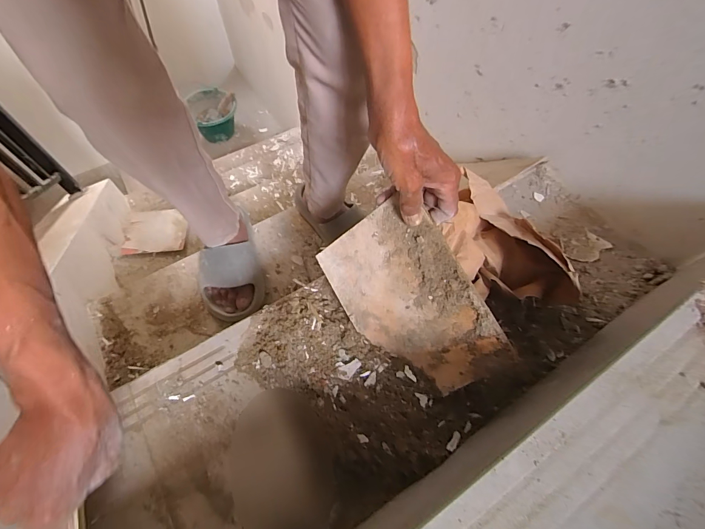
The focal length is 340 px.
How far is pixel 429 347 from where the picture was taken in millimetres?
393

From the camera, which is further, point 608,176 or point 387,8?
point 608,176

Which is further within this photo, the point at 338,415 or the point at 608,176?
the point at 608,176

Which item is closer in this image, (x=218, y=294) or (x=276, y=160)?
(x=218, y=294)

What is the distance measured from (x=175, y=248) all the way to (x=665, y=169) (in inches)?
40.66

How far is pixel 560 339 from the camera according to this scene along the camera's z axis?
461 millimetres

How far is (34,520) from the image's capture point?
23.9cm

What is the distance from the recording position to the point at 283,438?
40.6 centimetres

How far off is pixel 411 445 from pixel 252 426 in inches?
7.53

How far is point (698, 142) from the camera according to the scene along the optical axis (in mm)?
436

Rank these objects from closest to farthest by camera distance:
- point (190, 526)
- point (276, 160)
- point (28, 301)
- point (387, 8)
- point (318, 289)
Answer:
point (28, 301) → point (387, 8) → point (190, 526) → point (318, 289) → point (276, 160)

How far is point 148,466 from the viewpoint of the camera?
0.389 m

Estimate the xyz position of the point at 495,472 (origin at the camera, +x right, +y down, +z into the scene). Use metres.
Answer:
(0.103, 0.150, 0.244)

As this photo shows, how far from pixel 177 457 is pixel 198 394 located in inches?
2.74

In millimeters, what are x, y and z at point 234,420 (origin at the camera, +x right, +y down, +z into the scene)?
(-144, 190, 415)

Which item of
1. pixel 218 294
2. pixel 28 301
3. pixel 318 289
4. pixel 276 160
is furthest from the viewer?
pixel 276 160

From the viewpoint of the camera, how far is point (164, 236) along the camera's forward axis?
0.938 meters

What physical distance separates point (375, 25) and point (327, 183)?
28.0 cm

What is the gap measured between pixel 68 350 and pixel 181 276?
0.468 meters

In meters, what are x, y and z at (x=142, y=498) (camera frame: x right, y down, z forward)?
(-0.231, 0.257, 0.373)

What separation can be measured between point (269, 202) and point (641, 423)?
0.930 m

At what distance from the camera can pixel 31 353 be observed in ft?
0.764

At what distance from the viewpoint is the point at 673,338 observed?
29.3 centimetres
